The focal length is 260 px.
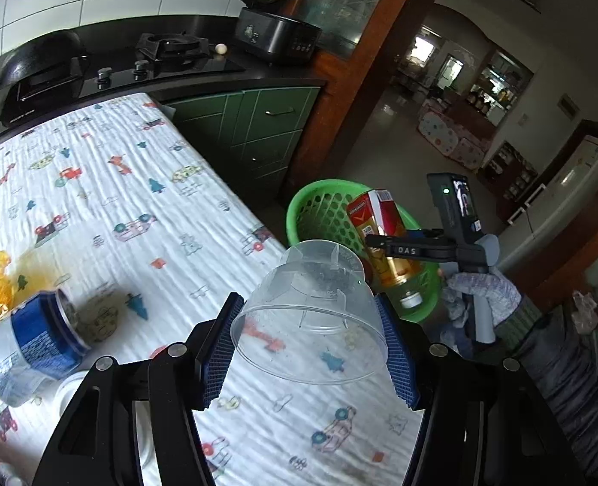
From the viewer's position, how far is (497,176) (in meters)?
3.176

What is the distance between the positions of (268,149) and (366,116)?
1.712ft

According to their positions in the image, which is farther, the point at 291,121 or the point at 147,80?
the point at 291,121

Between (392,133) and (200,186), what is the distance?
10.532 feet

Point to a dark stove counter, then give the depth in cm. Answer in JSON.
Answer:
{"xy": [169, 60], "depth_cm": 59.2}

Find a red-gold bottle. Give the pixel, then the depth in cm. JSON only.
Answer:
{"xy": [397, 273], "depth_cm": 34.1}

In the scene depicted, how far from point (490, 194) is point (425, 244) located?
155.61 inches

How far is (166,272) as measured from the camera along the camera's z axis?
0.237 metres

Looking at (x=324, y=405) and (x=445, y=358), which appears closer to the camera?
(x=445, y=358)

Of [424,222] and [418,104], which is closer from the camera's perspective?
[424,222]

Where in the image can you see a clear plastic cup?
(310, 322)

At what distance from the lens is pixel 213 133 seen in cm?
72.8

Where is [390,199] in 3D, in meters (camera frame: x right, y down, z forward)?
(0.136, -0.064, 0.375)

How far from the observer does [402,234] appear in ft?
1.202

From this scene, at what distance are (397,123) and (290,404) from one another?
3930 millimetres

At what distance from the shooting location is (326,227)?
1.712 feet

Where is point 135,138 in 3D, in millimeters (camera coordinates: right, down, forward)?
(-257, -158, 332)

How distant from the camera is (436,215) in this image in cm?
208.3

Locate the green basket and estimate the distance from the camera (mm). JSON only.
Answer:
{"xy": [318, 210], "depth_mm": 475}

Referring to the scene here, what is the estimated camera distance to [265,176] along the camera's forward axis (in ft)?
3.756

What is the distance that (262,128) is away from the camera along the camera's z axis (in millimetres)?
884
